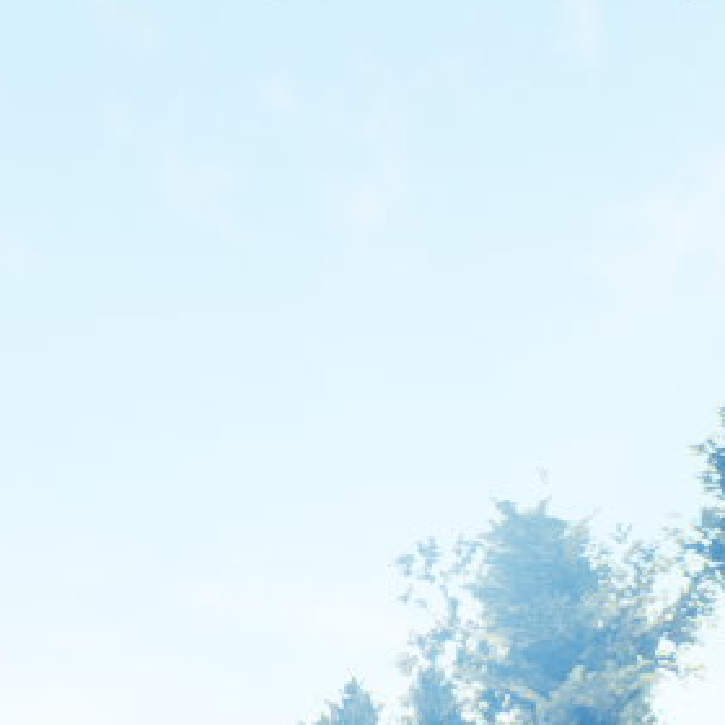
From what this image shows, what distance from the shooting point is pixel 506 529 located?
20586 millimetres

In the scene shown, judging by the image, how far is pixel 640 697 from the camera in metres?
17.9

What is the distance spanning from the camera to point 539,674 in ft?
62.4

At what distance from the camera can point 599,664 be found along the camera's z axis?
741 inches
